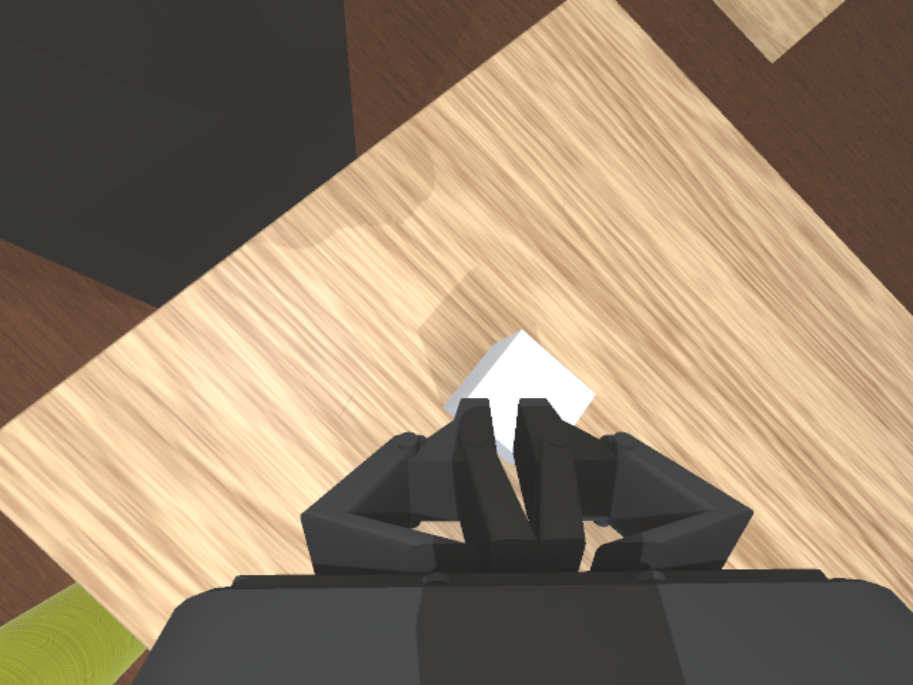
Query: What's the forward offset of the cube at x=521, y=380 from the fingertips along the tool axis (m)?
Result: Estimated 0.076 meters.
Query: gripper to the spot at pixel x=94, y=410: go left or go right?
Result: Pretty sure it's left.
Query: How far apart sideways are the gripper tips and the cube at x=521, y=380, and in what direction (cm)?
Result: It's 2.2 centimeters to the right.
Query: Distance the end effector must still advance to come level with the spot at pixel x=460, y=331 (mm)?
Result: 134 millimeters more.
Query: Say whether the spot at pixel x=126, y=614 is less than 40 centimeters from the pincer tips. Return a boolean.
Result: true
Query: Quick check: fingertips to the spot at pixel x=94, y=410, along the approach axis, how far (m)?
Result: Estimated 0.078 meters.
